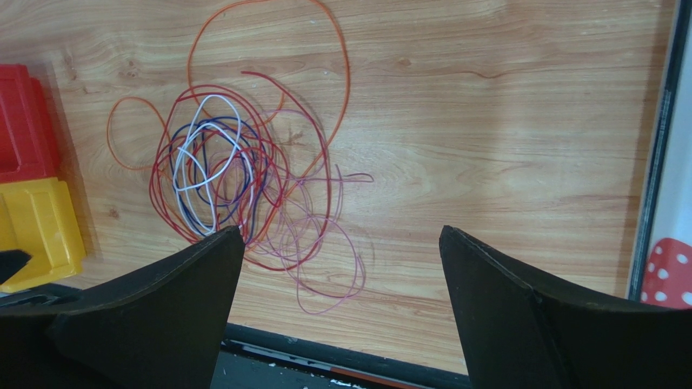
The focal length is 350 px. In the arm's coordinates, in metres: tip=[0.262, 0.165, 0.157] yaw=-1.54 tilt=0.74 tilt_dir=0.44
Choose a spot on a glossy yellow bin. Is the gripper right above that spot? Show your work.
Glossy yellow bin: at (39, 230)
Going straight down, the gripper lands at: (403, 179)
Offset right in the image: about -0.409 m
Offset up in the image: about -0.073 m
Image right, in the arm's axes = (cos(yaw), sin(yaw)) = (cos(-1.54), sin(-1.54)) = (0.031, -1.000)
Image up, in the arm's axes = (-sin(yaw), cos(yaw)) = (1.000, 0.031)
Move = offset right * image right + offset up * image up = -0.409 * (0.031, -1.000) + (-0.073) * (1.000, 0.031) = (-0.086, 0.407) m
Target = tip + move = (0.262, 0.165) + (-0.086, 0.407) = (0.176, 0.572) m
Distance to move = sqrt((-0.086)^2 + 0.407^2) = 0.416 m
Lined up (within 0.02 m)? 0.416 >= 0.02, so no
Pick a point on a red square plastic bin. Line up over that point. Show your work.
Red square plastic bin: at (30, 161)
Going straight down, the gripper lands at: (403, 179)
Offset right in the image: about -0.404 m
Offset up in the image: about 0.006 m
Image right, in the arm's axes = (cos(yaw), sin(yaw)) = (cos(-1.54), sin(-1.54)) = (0.031, -1.000)
Image up, in the arm's axes = (-sin(yaw), cos(yaw)) = (1.000, 0.031)
Move = offset right * image right + offset up * image up = -0.404 * (0.031, -1.000) + 0.006 * (1.000, 0.031) = (-0.007, 0.404) m
Target = tip + move = (0.262, 0.165) + (-0.007, 0.404) = (0.255, 0.569) m
Distance to move = sqrt((-0.007)^2 + 0.404^2) = 0.404 m
Lined up to begin with (within 0.02 m)? 0.404 >= 0.02, so no
